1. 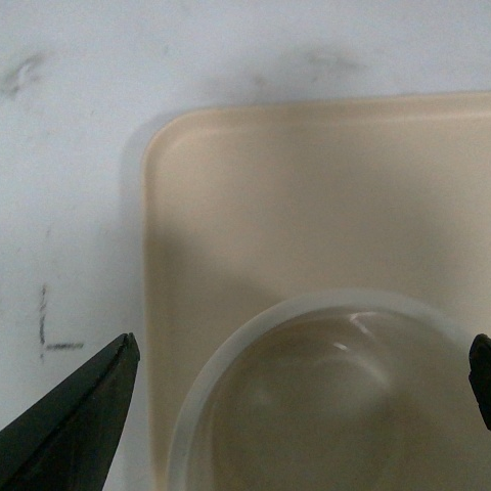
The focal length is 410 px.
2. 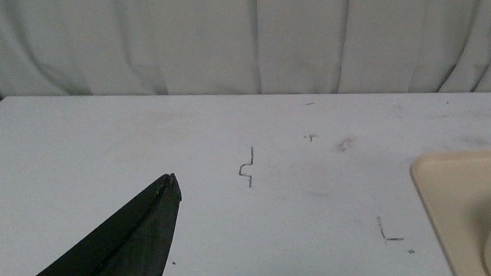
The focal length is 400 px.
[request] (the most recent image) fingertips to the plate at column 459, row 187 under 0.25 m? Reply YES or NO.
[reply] NO
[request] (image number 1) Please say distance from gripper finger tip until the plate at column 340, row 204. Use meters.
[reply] about 0.114 m
